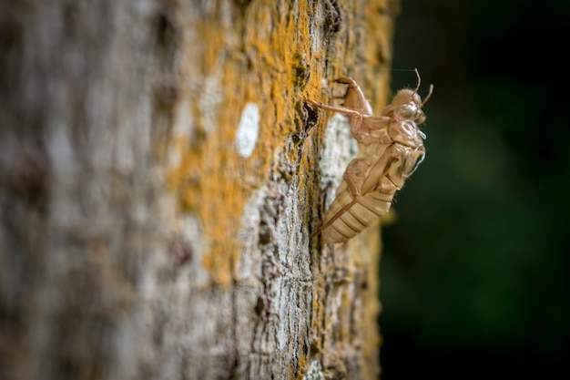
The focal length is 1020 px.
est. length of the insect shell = 33 millimeters
